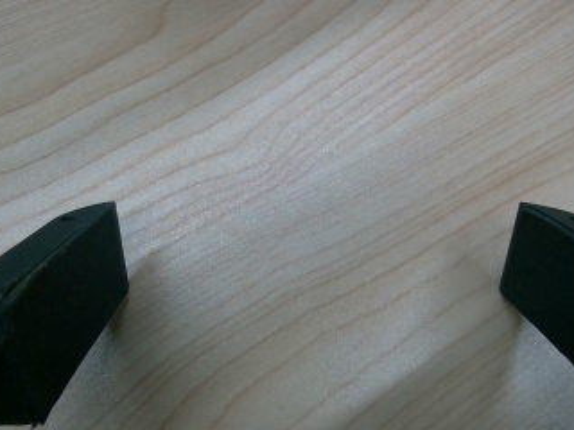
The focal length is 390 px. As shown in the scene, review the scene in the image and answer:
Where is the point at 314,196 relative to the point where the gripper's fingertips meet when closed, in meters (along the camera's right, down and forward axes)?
(0.002, -0.009, 0.028)

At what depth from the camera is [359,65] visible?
16.8 cm

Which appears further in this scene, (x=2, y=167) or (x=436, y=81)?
(x=436, y=81)

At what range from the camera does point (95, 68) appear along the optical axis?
0.539 ft

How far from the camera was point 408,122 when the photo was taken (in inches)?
6.11

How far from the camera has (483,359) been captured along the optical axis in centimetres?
11.7

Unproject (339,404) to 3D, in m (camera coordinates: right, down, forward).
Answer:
(0.015, 0.054, 0.111)

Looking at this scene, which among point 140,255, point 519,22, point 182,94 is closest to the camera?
point 140,255

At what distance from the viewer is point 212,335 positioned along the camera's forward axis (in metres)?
0.12

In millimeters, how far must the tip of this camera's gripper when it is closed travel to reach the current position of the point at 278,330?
36

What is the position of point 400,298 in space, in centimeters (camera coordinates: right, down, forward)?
(3.6, 2.7, 12.5)

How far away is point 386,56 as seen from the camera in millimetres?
171

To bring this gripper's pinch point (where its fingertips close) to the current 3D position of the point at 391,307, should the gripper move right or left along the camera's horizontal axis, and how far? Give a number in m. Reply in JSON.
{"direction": "right", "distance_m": 0.025}

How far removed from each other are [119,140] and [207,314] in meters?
0.08

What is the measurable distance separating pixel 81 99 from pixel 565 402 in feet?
0.65

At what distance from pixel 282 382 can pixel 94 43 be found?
0.16 meters

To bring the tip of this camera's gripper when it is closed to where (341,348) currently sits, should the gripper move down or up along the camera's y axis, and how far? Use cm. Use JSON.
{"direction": "down", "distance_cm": 3.8}

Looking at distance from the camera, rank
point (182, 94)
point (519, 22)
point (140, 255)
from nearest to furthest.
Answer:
point (140, 255) → point (182, 94) → point (519, 22)

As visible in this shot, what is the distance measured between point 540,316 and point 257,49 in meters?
0.14

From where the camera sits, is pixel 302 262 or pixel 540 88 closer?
pixel 302 262

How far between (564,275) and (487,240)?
0.06 metres

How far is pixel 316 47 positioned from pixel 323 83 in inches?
0.83

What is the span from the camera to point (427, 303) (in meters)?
0.12

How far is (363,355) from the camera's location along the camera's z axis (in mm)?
117

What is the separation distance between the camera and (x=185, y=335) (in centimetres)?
11.8

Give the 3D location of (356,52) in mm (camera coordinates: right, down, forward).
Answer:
(30, -71, 171)
